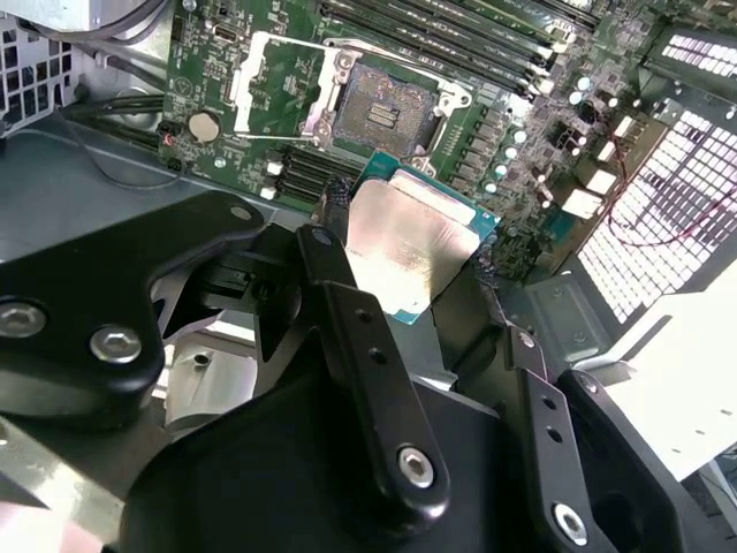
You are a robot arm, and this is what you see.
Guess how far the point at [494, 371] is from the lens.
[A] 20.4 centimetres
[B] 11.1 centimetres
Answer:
B
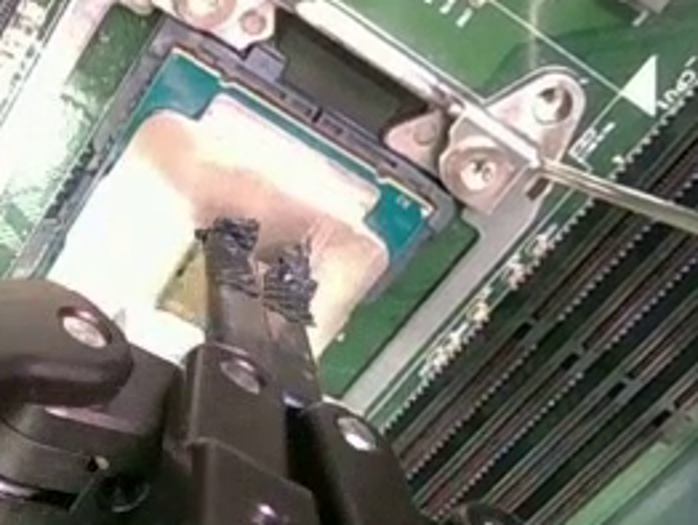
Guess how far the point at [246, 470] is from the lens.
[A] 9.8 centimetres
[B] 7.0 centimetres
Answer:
A
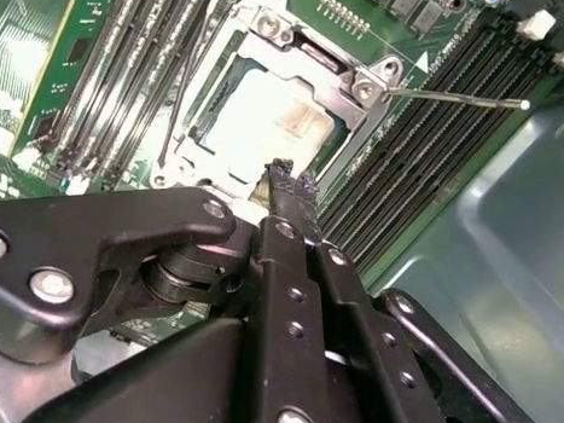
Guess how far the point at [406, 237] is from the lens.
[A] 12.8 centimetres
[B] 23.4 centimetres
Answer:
B
